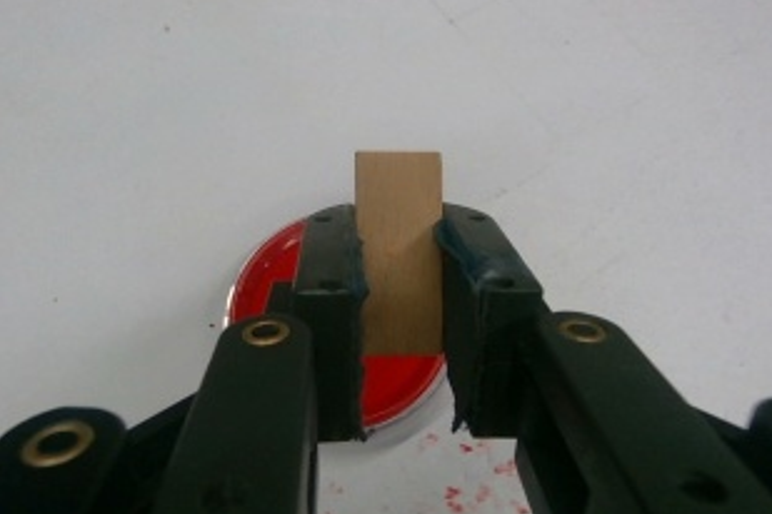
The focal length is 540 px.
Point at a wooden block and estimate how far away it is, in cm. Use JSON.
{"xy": [398, 175], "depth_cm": 10.4}
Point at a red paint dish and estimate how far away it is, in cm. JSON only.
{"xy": [400, 378], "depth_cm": 17.6}
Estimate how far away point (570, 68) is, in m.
0.231
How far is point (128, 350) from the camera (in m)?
0.194
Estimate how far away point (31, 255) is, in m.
0.207
